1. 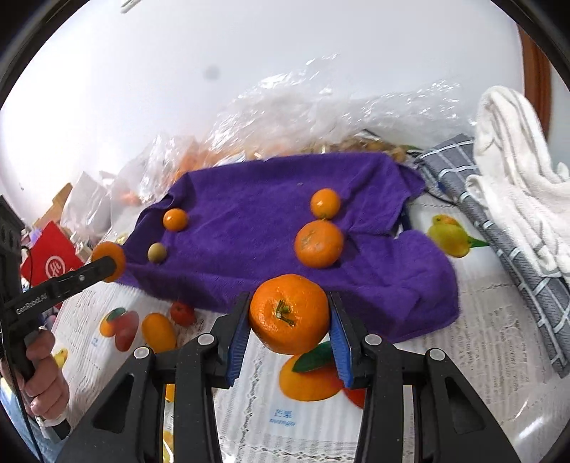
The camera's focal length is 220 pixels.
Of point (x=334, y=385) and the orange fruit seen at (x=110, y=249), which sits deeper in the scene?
The orange fruit seen at (x=110, y=249).
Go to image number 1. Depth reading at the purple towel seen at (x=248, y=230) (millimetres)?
243 mm.
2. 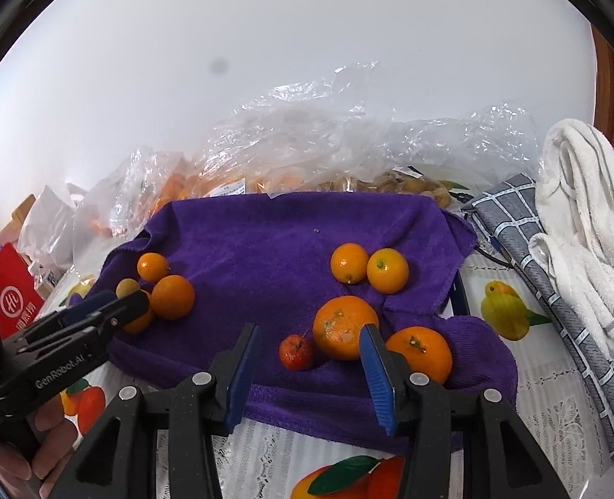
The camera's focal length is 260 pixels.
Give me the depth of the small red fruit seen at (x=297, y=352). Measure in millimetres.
144 mm.
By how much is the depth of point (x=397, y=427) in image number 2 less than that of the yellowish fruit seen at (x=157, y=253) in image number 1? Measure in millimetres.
171 mm.
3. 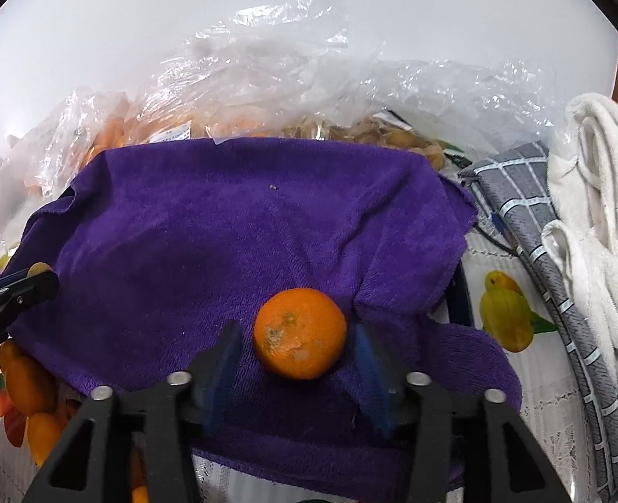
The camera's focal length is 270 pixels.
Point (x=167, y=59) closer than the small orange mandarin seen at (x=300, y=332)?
No.
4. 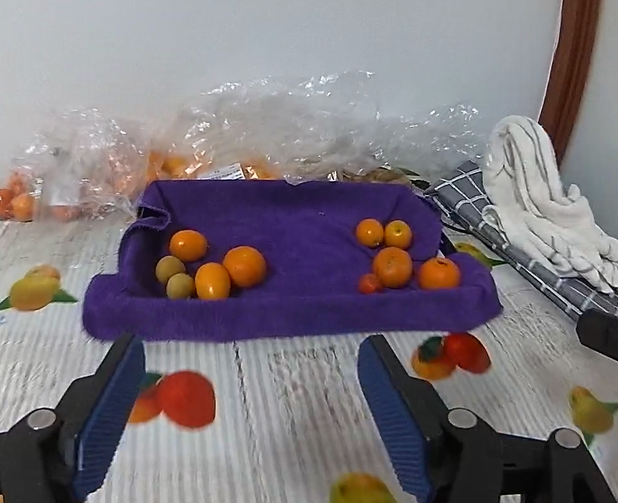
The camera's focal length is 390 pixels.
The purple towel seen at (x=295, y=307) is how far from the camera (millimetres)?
307 mm.
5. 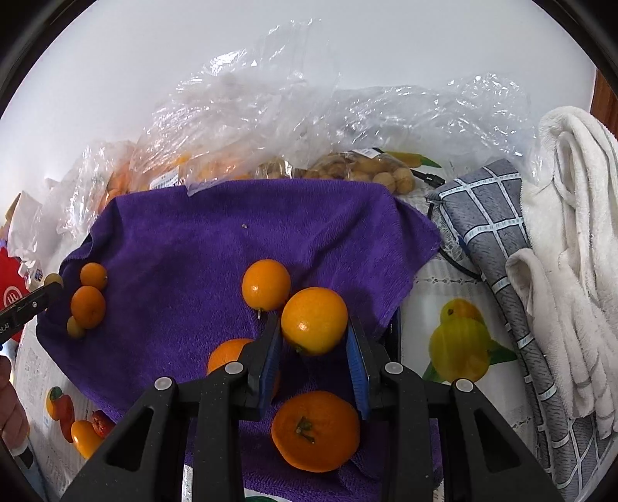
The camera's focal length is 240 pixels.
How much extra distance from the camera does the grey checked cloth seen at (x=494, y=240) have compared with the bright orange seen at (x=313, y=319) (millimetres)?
33 mm.
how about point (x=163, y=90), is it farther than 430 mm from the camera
No.
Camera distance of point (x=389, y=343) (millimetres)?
115 mm.
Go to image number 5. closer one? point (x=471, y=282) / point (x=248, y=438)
Point (x=248, y=438).
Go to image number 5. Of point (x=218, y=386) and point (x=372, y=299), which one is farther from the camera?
Point (x=372, y=299).
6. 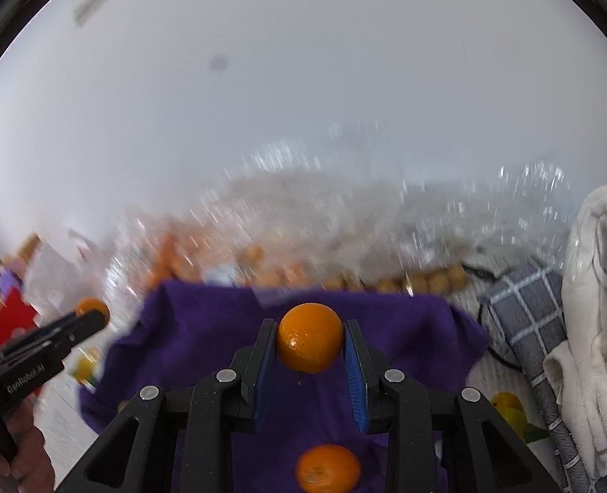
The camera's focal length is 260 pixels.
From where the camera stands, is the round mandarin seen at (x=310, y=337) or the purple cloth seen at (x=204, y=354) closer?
The round mandarin.
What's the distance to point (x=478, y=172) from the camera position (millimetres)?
233 mm.
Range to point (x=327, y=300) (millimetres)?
225 mm.
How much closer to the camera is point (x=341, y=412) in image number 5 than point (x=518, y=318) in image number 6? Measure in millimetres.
68 mm.
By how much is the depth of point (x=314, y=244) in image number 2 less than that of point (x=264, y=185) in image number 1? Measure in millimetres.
58 mm.
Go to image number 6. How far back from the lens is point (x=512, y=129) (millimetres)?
194 mm.
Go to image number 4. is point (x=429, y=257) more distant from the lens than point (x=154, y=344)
Yes.
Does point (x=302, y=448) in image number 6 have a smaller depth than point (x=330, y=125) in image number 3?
Yes.
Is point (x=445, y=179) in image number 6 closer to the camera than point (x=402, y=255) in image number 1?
No.
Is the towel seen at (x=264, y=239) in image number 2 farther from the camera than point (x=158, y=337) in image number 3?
Yes.
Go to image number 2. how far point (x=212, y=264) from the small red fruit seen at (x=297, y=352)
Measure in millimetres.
141 mm.
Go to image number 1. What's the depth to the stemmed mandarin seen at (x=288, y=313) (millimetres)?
93 mm.
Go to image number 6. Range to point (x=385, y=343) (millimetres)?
196 mm.
